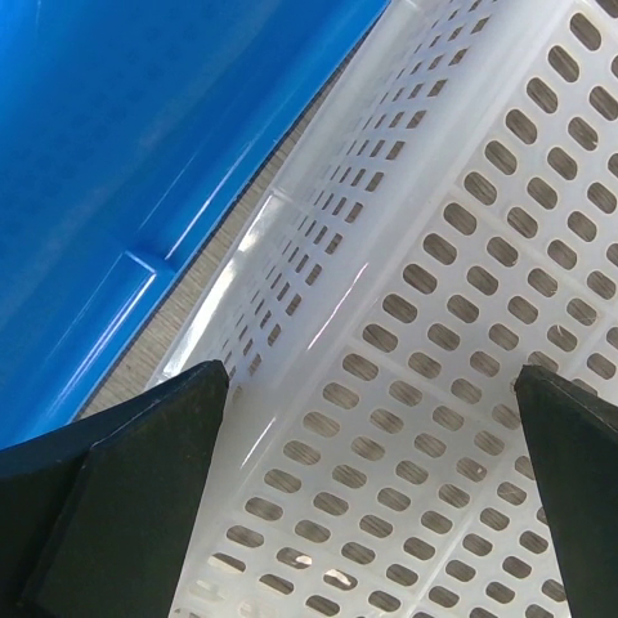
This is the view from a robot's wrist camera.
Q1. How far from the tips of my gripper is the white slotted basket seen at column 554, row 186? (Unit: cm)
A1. Approx. 7.2 cm

